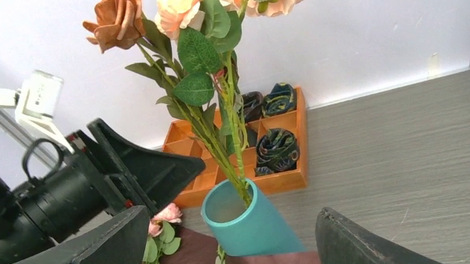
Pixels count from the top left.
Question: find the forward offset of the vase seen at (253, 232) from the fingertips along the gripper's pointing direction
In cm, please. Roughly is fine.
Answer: 11 cm or so.

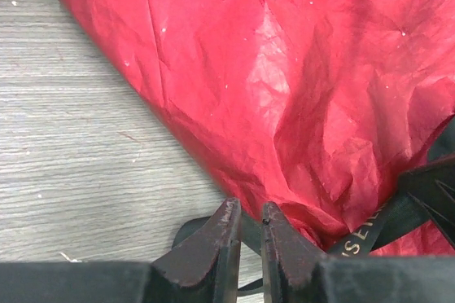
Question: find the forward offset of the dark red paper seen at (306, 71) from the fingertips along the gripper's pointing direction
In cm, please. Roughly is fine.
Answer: 10 cm or so.

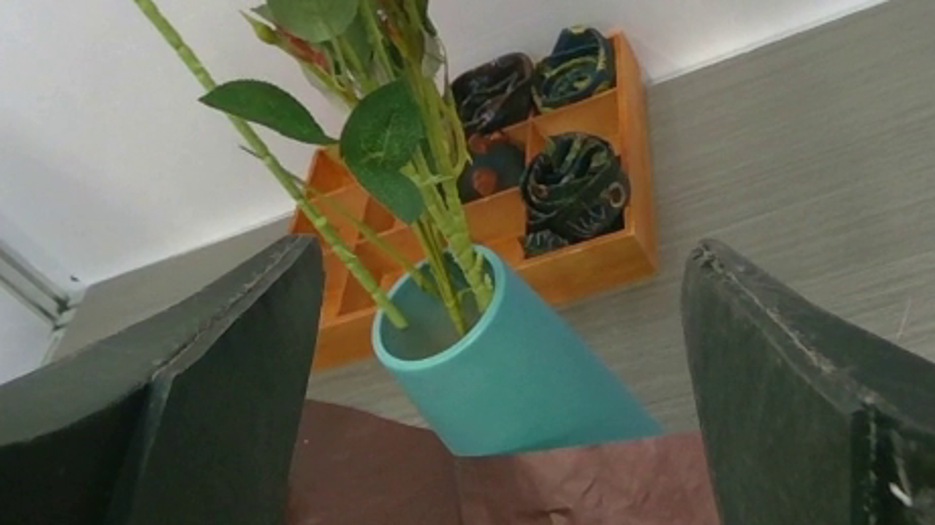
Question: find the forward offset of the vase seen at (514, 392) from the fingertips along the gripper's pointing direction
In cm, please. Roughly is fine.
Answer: 8 cm or so.

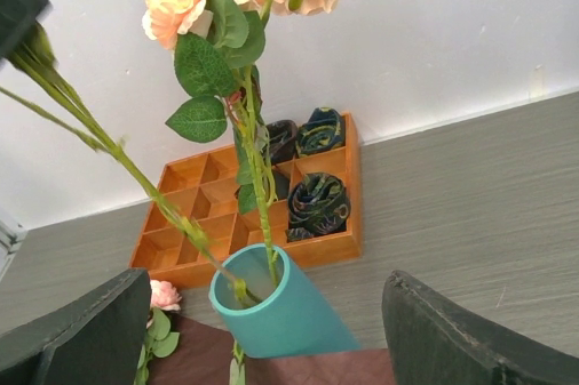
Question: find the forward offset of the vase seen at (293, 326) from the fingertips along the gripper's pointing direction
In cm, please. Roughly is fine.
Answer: 10 cm or so.

